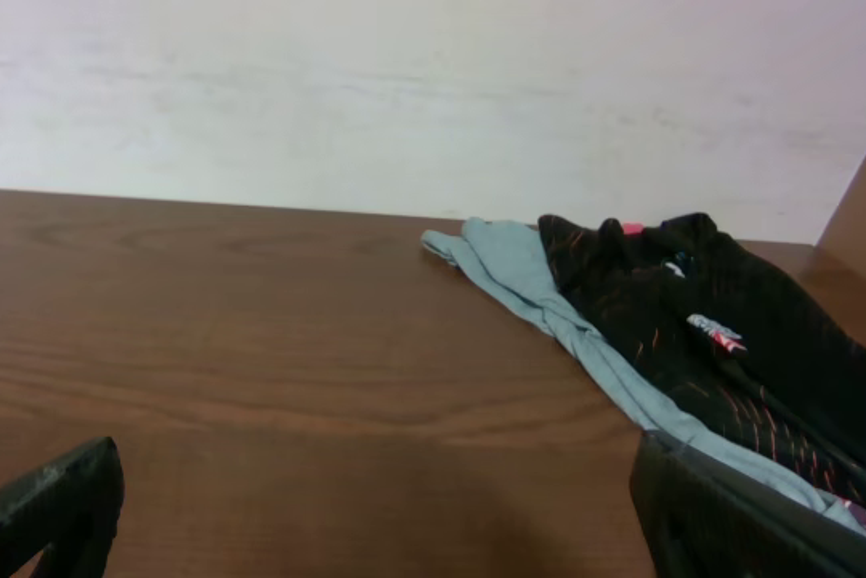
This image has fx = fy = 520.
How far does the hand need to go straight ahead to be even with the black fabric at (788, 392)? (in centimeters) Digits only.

21.7

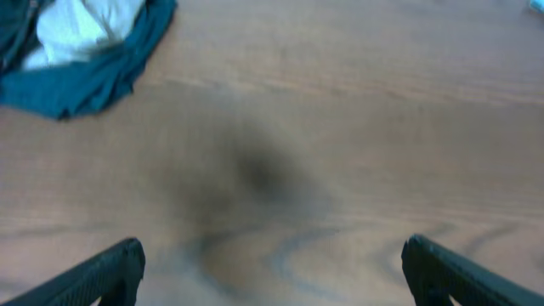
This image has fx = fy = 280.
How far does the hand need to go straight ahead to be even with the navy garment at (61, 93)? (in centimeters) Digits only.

22.0

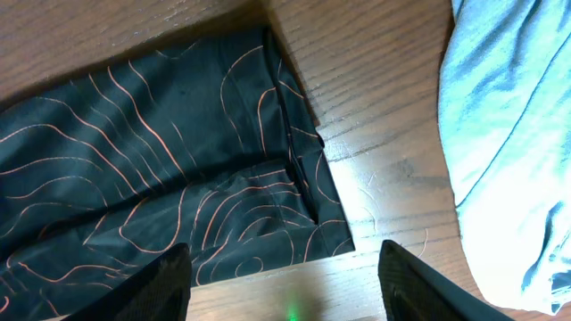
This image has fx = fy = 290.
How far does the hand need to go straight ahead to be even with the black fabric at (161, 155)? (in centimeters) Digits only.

8.8

